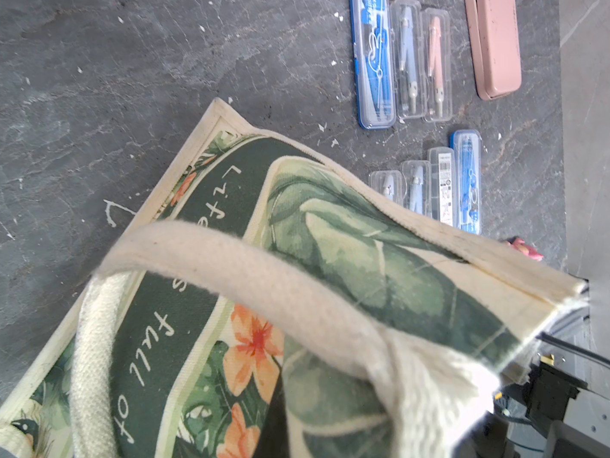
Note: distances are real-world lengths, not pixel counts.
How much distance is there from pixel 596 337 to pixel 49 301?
3.164ft

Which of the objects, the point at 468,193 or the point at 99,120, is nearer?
the point at 99,120

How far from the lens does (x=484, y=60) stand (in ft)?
1.370

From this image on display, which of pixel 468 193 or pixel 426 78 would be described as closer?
pixel 426 78

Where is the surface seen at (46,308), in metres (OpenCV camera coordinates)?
(-0.235, 0.068, 0.262)

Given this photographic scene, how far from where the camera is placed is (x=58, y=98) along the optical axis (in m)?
0.247

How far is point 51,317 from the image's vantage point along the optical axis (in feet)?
0.867

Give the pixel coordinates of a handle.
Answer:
[248,275]

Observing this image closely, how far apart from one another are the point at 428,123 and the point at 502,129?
16.2cm

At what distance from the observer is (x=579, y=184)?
58.6cm

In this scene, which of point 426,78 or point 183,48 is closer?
point 183,48

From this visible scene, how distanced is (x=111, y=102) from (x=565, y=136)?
748mm

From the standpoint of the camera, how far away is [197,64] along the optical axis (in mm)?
286

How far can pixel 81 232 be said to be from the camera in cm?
26.5

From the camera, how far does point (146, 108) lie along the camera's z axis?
0.898ft

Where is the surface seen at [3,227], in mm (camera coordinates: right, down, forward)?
(-258, -1, 243)

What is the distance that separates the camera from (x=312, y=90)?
338 millimetres

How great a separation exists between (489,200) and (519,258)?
0.478m
